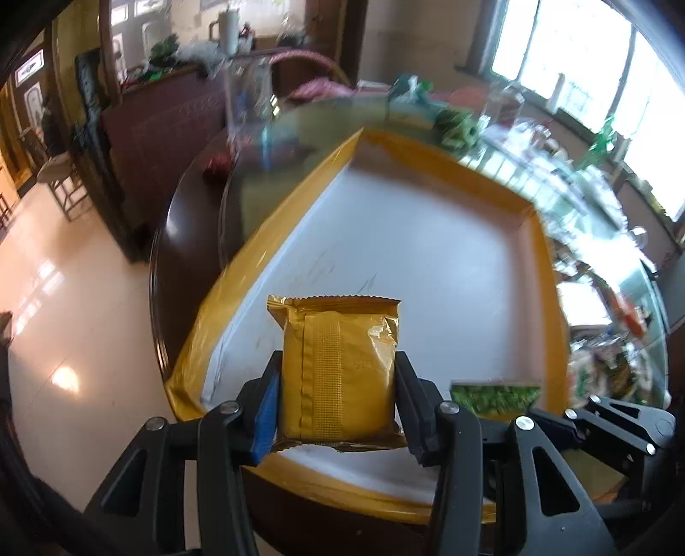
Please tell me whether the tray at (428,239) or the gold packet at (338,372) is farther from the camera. The tray.
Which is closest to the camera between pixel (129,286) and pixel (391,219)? Pixel (391,219).
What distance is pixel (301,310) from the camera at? About 11.6 cm.
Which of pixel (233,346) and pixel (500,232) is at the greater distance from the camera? Pixel (500,232).
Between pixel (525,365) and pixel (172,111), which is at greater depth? Pixel (172,111).
